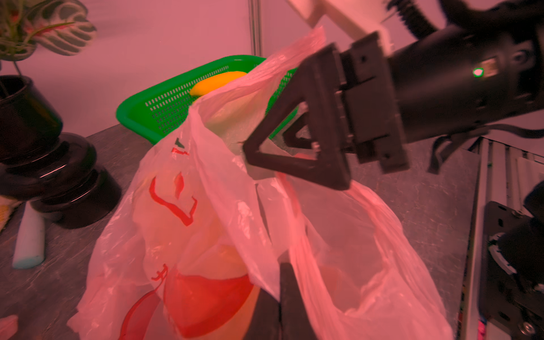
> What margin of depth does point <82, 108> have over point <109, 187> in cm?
14.2 cm
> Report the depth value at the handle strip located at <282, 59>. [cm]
13.4 cm
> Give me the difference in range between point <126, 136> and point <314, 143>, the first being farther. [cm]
34.4 cm
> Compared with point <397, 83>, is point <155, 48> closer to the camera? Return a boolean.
false
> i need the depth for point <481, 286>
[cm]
24.7 cm
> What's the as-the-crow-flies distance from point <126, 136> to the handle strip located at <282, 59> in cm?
46.9 cm
